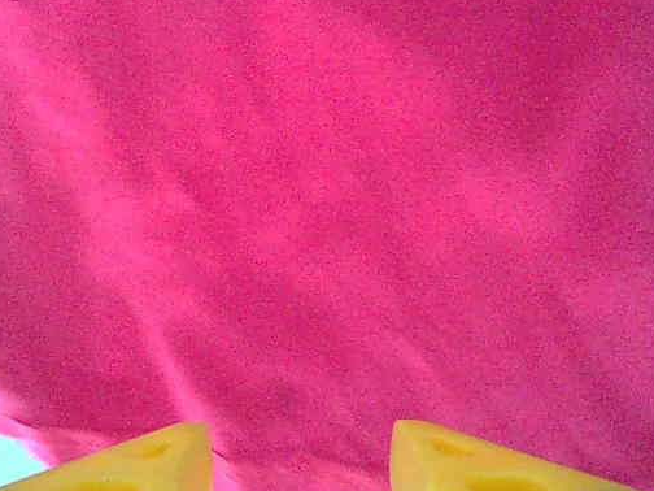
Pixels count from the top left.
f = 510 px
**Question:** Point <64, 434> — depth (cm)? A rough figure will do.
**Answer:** Looks like 22 centimeters.

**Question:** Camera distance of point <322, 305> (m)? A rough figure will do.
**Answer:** 0.18 meters from the camera.

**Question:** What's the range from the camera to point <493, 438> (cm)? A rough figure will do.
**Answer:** Somewhere near 17 centimeters.

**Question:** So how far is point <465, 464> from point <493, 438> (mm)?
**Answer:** Straight line: 105 millimeters.

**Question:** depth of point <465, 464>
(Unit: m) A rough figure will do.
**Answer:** 0.07 meters, roughly.

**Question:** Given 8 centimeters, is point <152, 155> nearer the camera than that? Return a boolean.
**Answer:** false

